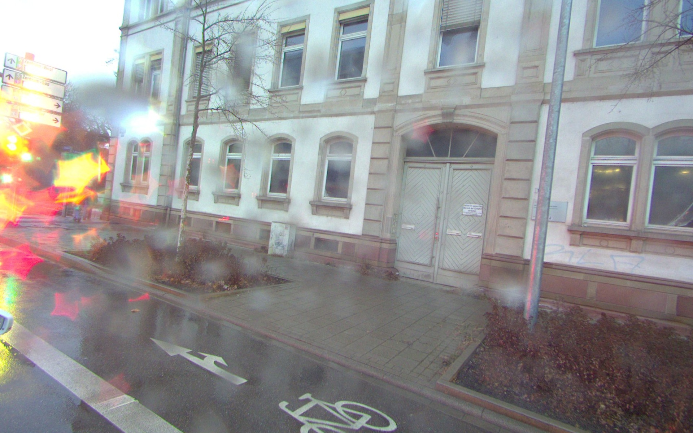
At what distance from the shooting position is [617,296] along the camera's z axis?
7130 millimetres

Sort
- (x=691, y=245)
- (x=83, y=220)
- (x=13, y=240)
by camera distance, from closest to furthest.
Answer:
(x=691, y=245)
(x=13, y=240)
(x=83, y=220)

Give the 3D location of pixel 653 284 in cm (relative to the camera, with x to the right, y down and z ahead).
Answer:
(588, 109, 687)

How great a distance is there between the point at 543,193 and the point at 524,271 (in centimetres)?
173

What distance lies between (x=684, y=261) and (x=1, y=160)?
85.3 meters

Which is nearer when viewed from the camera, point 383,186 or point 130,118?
point 383,186

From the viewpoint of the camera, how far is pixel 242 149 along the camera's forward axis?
42.8 ft

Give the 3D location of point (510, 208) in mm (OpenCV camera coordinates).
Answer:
(3749, -385, 8201)

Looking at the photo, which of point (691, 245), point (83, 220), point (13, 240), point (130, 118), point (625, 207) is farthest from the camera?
point (130, 118)

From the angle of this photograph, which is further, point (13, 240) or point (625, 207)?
point (13, 240)

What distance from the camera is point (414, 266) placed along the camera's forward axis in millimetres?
9944

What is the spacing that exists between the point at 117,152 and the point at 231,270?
14383 mm

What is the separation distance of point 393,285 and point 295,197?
4.80 meters

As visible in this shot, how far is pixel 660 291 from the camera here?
22.3 feet

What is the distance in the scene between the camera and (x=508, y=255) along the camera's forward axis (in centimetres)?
820

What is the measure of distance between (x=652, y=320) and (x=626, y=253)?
49.9 inches

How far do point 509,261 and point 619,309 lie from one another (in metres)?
2.16

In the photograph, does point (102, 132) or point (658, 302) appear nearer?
point (658, 302)

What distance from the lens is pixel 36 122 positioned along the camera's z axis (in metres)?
13.5

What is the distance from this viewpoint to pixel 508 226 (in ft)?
26.9

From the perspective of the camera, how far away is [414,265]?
9939mm

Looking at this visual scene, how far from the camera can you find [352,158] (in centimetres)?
1076

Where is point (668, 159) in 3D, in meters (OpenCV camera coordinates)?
(6.34, -1.27, 7.03)
